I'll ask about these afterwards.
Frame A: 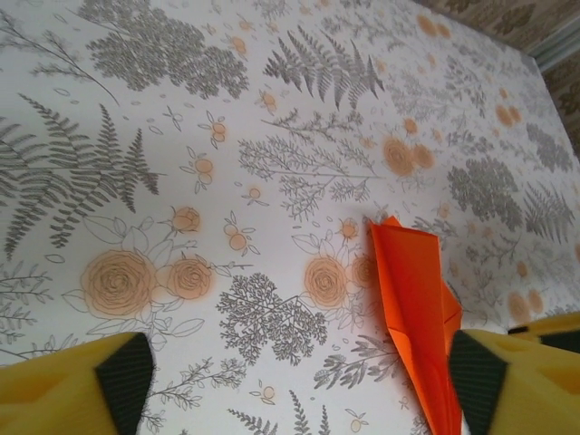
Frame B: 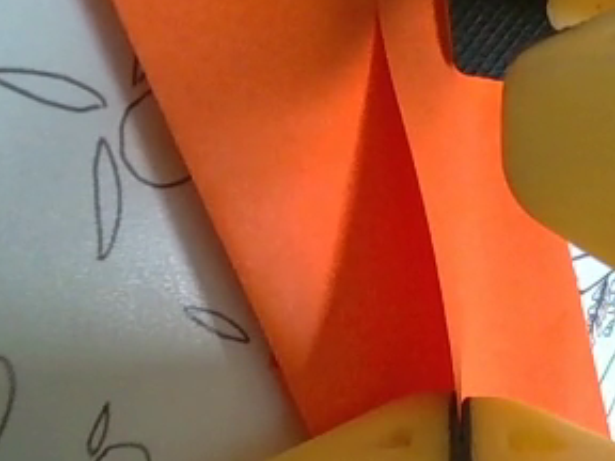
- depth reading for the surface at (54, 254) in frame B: 0.07 m.
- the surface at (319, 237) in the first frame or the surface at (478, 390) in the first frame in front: The surface at (478, 390) in the first frame.
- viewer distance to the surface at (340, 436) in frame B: 0.08 m.
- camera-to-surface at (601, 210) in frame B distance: 0.07 m.
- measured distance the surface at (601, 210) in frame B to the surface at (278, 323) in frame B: 0.03 m.
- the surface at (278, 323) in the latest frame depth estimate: 0.09 m.
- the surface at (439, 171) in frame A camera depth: 0.41 m.
